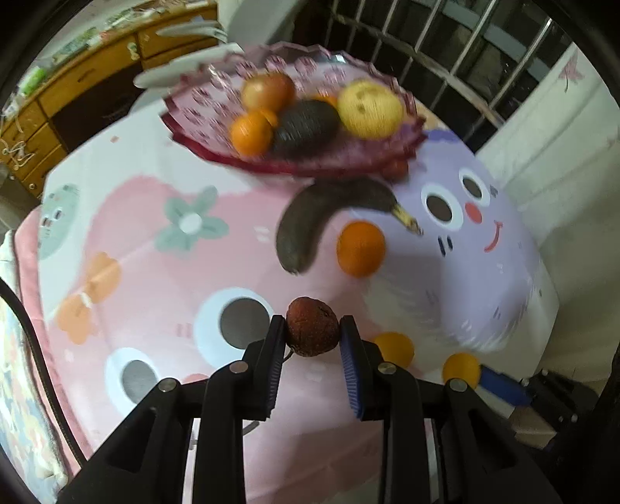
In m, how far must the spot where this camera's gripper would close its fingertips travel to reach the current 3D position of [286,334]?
0.019

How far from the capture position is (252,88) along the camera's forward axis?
7.94 inches

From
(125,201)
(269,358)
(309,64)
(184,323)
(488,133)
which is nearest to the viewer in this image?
(269,358)

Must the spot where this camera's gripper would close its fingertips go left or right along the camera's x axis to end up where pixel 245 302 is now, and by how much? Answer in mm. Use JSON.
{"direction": "left", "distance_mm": 50}

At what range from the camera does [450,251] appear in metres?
0.230

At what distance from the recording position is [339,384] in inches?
6.73

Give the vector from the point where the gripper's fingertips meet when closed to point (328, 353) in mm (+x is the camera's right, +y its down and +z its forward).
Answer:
(16, 37, 48)

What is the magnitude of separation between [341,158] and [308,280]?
123mm

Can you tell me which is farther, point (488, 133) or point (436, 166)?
point (488, 133)

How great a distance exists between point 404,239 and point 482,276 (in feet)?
0.381

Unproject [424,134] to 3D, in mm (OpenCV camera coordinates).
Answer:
(111, -124, 186)

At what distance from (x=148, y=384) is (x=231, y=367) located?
13.8 cm

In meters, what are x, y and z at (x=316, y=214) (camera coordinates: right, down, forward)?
(0.006, -0.039, 0.189)

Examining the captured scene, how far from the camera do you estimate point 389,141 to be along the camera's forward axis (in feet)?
0.687

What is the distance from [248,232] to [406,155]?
15.0cm

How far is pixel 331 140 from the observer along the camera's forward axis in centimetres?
21.0

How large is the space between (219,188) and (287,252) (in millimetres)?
103

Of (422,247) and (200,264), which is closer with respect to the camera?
(200,264)

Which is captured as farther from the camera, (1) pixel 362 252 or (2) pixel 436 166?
(2) pixel 436 166

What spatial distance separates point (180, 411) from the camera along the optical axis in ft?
0.197

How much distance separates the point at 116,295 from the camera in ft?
0.537

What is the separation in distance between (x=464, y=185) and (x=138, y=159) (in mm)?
432

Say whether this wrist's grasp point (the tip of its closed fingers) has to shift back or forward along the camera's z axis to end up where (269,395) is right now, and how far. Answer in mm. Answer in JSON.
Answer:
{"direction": "back", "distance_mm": 58}

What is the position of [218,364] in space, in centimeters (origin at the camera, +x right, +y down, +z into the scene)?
(-7.0, 7.8, 16.3)

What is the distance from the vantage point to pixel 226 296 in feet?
0.597

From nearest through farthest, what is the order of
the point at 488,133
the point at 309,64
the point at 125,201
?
the point at 125,201 < the point at 309,64 < the point at 488,133

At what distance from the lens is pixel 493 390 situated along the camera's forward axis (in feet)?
0.397
